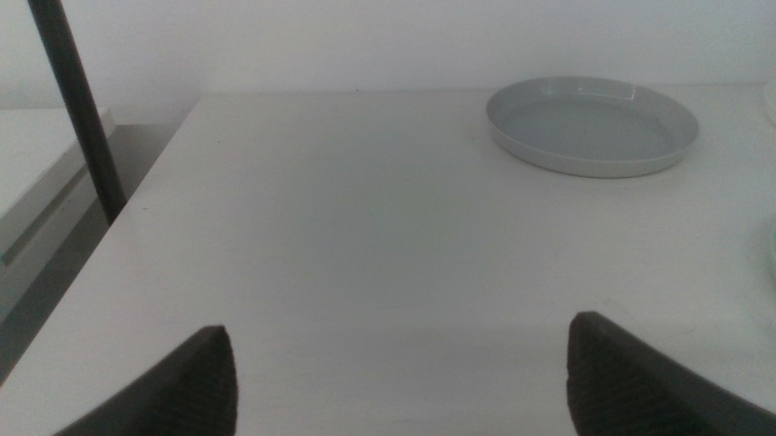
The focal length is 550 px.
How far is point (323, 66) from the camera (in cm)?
60.8
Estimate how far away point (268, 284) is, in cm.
35.4
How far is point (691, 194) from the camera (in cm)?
43.2
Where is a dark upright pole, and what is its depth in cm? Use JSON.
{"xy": [74, 109], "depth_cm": 39.3}
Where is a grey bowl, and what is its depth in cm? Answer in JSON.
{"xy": [592, 124], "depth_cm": 54.1}
